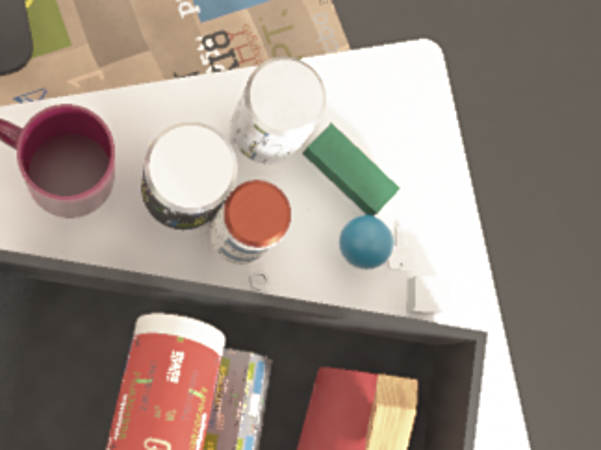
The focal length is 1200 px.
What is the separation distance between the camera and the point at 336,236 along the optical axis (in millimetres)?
1064

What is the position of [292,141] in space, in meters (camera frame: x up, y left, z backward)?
(0.068, 0.007, -0.970)

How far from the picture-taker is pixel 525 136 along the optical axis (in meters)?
2.043

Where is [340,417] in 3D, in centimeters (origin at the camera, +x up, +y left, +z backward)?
(-15.3, -3.1, -96.4)

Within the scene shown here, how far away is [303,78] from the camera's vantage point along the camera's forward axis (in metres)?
0.952

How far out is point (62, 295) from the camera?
1.017m

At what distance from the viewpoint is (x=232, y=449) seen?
0.934 meters

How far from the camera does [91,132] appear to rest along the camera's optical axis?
1.007m

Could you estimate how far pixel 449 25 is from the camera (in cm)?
204.9

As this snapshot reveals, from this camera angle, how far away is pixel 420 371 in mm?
1056

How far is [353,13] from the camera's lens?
6.645ft
